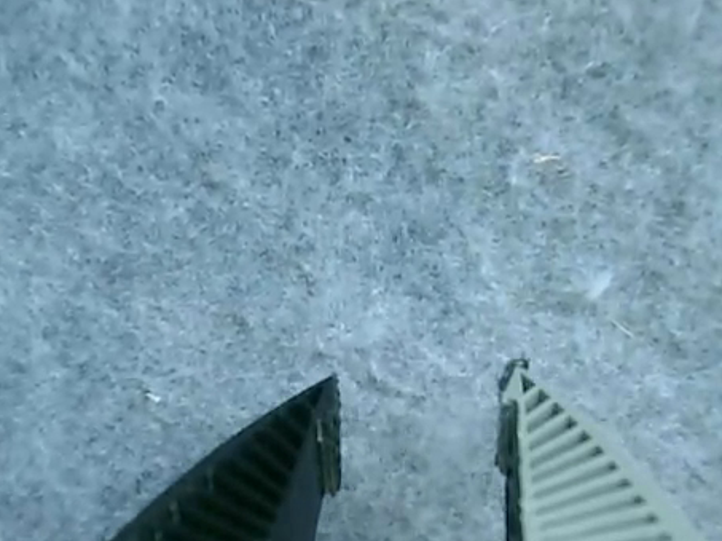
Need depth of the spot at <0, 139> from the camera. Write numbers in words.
one hundred forty-two millimetres
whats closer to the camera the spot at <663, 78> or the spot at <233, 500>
the spot at <233, 500>
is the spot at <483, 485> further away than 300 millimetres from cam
no
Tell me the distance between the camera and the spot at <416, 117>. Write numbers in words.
one hundred thirty-five millimetres
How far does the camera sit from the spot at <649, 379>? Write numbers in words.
one hundred forty millimetres
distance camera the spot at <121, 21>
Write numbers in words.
one hundred thirty-six millimetres
